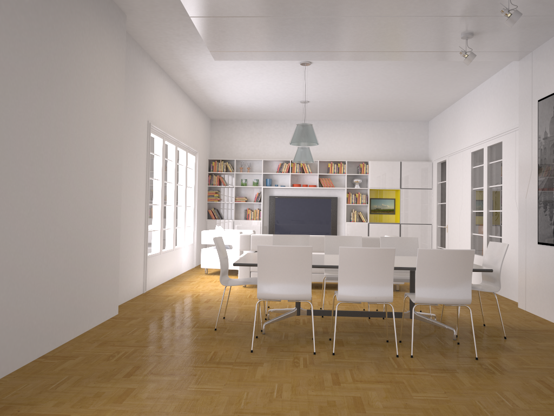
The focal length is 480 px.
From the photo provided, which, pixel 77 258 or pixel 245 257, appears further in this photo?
pixel 245 257

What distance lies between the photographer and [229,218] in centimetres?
1182

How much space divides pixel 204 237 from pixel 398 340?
17.2 ft

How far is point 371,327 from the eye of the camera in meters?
5.13

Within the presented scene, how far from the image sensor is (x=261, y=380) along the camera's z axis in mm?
3444

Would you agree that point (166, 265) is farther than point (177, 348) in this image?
Yes

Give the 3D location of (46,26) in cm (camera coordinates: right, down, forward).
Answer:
(-188, -140, 391)

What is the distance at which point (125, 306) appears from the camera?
5979mm

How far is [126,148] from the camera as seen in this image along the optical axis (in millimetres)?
6228

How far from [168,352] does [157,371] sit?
499 mm

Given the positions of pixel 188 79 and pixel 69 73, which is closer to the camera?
pixel 69 73

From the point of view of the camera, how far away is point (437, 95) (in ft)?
30.1

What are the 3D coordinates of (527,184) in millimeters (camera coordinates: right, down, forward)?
(3244, -174, 6205)

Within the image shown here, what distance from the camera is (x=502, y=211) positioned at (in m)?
7.35

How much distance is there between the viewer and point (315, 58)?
259 inches

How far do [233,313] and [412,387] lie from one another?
278 cm

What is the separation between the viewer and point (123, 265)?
6.20 meters

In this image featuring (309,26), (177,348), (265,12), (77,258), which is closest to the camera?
(177,348)

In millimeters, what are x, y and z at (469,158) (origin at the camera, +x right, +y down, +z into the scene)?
(3549, -716, 8825)

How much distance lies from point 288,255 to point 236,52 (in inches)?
133

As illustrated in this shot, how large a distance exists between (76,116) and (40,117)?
2.02 feet

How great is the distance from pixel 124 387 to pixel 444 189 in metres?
9.34

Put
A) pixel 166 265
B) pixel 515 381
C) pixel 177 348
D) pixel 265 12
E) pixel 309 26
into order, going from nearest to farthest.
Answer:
pixel 515 381 → pixel 177 348 → pixel 265 12 → pixel 309 26 → pixel 166 265
